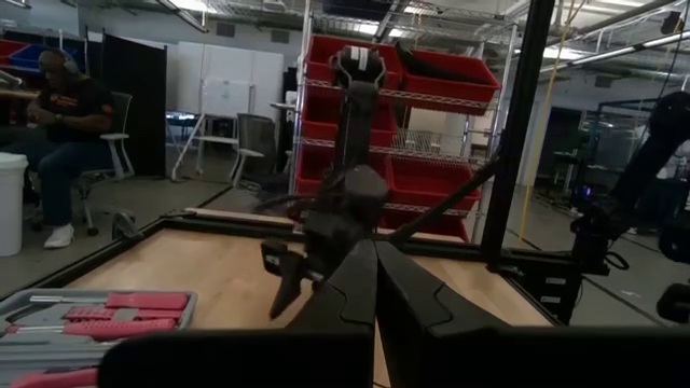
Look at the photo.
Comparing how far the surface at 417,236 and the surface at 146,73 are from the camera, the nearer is the surface at 417,236.
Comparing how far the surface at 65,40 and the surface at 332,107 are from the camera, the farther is the surface at 65,40.
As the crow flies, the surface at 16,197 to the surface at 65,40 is 2.52 meters.
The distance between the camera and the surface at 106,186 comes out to 3.54 meters.
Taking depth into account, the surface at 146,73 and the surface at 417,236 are 3.93 meters apart.
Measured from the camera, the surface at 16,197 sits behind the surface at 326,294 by 2.03 meters.
